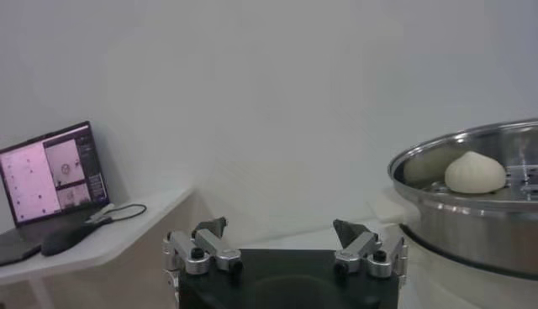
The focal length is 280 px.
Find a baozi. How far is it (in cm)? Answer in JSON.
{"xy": [475, 172], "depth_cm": 38.8}
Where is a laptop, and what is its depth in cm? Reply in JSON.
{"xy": [50, 176], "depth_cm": 79.6}
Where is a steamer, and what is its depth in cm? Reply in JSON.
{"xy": [471, 222], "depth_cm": 25.0}
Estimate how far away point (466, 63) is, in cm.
59.7
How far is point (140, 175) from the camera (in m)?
0.80
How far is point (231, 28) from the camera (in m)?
0.68
